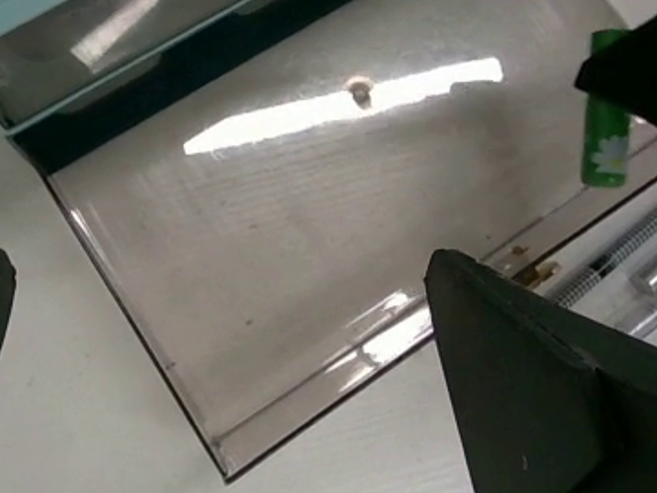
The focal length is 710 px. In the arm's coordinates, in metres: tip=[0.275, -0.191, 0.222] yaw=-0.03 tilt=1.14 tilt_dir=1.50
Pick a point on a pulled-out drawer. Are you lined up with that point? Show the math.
Pulled-out drawer: at (270, 233)
Where the gripper would land, going straight down: (215, 327)
Gap right in the picture ~ 0.028 m
Gap up in the picture ~ 0.047 m
Picture right, in the arm's axes = (cos(yaw), sin(yaw)) = (cos(-0.03), sin(-0.03)) = (1.000, -0.030)
Picture up, in the arm's axes = (-sin(yaw), cos(yaw)) = (0.030, 1.000)
Move = gap right * picture right + gap up * picture up = 0.028 * (1.000, -0.030) + 0.047 * (0.030, 1.000) = (0.029, 0.046) m
New position = tip + move = (0.275, -0.191) + (0.029, 0.046) = (0.304, -0.145) m
Length of the move = sqrt(0.029**2 + 0.046**2) = 0.054 m
Lined up (within 0.02 m)? 0.054 >= 0.02, so no
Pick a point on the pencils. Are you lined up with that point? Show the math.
Pencils: at (643, 233)
Where the gripper would land, going straight down: (215, 327)
Gap right in the picture ~ 0.229 m
Gap up in the picture ~ 0.047 m
Picture right, in the arm's axes = (cos(yaw), sin(yaw)) = (cos(-0.03), sin(-0.03)) = (1.000, -0.030)
Picture up, in the arm's axes = (-sin(yaw), cos(yaw)) = (0.030, 1.000)
Move = gap right * picture right + gap up * picture up = 0.229 * (1.000, -0.030) + 0.047 * (0.030, 1.000) = (0.230, 0.040) m
New position = tip + move = (0.275, -0.191) + (0.230, 0.040) = (0.505, -0.151) m
Length of the move = sqrt(0.230**2 + 0.040**2) = 0.233 m
Lined up (within 0.02 m)? 0.233 >= 0.02, so no
